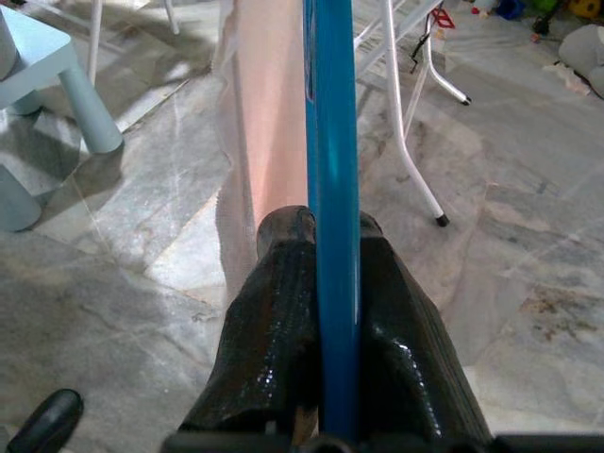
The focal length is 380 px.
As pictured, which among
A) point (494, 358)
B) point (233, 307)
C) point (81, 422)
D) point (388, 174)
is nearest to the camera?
point (233, 307)

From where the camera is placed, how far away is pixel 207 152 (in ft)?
3.31

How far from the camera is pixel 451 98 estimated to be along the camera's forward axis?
1.31 meters

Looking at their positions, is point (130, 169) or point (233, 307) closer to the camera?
point (233, 307)

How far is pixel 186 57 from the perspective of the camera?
120.2cm

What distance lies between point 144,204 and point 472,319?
0.80 m

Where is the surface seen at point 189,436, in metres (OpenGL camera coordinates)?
(-0.017, -0.032, -0.056)

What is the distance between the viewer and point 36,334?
717mm

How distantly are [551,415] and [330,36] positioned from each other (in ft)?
3.19

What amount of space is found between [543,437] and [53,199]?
40.16 inches

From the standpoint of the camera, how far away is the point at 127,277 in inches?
31.49

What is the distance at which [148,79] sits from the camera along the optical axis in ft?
3.68

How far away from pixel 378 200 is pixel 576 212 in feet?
1.98

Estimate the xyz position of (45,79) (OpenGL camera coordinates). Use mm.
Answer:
(-499, 278, -741)

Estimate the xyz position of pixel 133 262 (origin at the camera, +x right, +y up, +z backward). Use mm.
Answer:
(-362, -87, -819)

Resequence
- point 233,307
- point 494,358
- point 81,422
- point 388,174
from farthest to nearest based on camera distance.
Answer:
point 388,174, point 494,358, point 81,422, point 233,307

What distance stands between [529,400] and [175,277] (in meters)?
0.78

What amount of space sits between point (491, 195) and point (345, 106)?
1.16 metres

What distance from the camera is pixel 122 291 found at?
0.78 meters

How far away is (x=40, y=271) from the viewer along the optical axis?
0.78 meters

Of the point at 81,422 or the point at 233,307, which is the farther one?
the point at 81,422

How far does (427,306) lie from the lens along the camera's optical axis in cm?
6.3

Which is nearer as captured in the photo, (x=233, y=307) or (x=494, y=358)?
(x=233, y=307)
